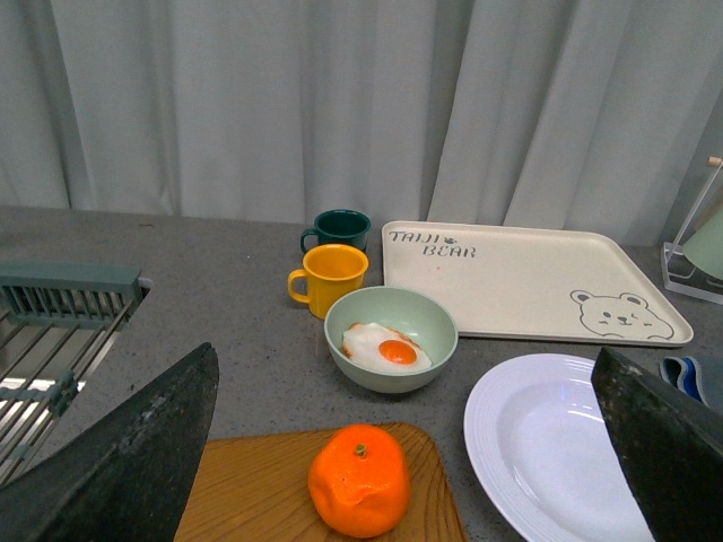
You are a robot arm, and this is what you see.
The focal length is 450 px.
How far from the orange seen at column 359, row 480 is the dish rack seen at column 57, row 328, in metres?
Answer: Somewhere around 0.508 metres.
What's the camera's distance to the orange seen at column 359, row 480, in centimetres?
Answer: 30.0 centimetres.
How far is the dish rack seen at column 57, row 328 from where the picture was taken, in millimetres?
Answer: About 597 millimetres from the camera.
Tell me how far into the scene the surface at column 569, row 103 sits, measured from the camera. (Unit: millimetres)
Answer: It's roughly 617 millimetres from the lens.
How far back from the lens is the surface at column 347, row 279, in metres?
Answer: Somewhere near 0.499 metres.
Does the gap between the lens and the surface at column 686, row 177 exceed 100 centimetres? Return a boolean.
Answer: False
